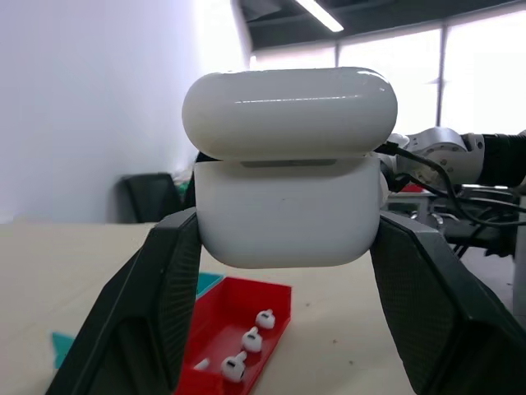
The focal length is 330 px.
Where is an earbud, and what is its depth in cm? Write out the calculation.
Pixel: (233, 366)
Opposite edges: (221, 364), (245, 367)
Size in the image = sqrt((245 - 221)**2 + (367 - 364)**2) = 24 px
Physical size ~ 2.0 cm
Distance = focal length * physical size / size in the image = 330 * 2.0 / 24 = 27.5 cm
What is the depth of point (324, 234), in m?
0.086
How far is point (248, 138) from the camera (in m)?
0.075
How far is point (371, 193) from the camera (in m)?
0.086
